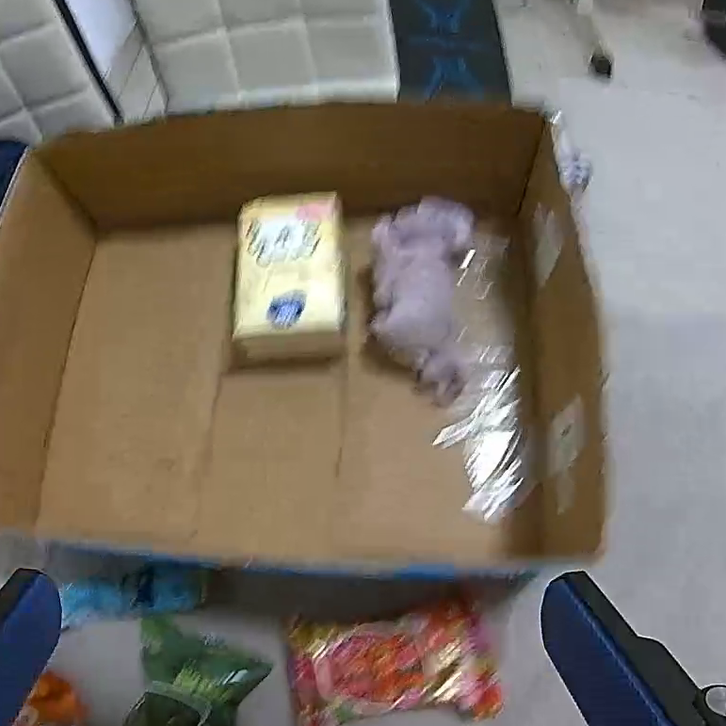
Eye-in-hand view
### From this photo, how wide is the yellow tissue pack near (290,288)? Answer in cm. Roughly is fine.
My estimate is 7 centimeters.

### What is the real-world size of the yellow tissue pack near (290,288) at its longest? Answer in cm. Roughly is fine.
Around 11 centimeters, longest side.

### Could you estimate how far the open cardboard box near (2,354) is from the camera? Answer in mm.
Somewhere near 328 millimeters.

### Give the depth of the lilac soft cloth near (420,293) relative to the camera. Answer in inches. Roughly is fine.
Around 13 inches.

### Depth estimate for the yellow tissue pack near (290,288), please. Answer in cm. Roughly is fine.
33 centimeters from the camera.

